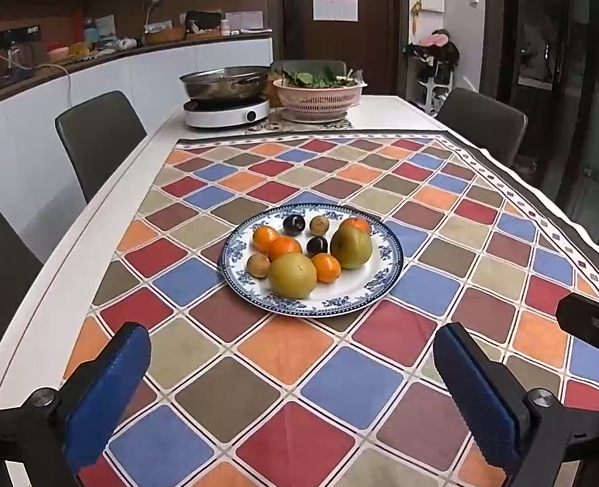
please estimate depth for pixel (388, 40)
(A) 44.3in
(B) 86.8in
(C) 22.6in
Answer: (B)
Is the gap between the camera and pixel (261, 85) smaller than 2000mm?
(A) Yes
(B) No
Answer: (A)
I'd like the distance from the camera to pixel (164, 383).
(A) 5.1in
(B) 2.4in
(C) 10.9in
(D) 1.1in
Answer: (C)
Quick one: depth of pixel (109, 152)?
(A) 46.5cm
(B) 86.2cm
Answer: (B)
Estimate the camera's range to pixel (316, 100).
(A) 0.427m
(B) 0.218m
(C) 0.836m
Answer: (C)
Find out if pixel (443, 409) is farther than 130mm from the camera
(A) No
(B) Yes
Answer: (B)
